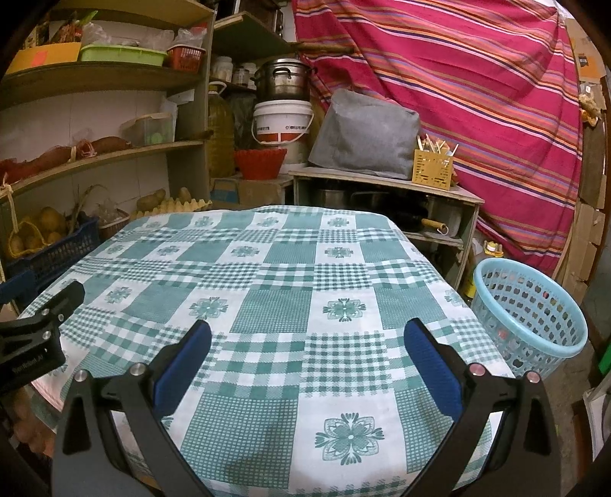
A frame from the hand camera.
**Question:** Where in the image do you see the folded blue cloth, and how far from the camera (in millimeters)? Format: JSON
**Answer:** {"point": null, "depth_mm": null}

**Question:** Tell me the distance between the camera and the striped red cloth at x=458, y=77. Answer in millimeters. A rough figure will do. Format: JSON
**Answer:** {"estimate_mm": 767}

